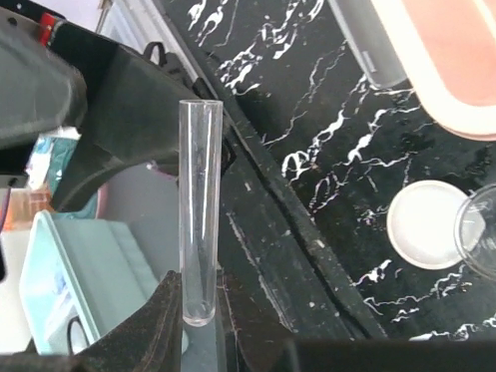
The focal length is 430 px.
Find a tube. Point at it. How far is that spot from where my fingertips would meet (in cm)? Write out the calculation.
Where the fingertips would meet: at (183, 269), depth ≈ 14.9 cm
Tube: at (201, 113), depth ≈ 12.7 cm
Ahead = object depth - fingertip depth = 12.7 - 14.9 = -2.2 cm
Right of the fingertips ≈ 0.6 cm
Down from the fingertips ≈ -4.8 cm
Total distance = sqrt(ahead^2 + right^2 + down^2) = sqrt((-2.2)^2 + 0.6^2 + (-4.8)^2) = 5.3 cm
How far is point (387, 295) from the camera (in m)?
0.37
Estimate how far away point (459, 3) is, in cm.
25.7
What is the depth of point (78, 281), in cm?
59.0
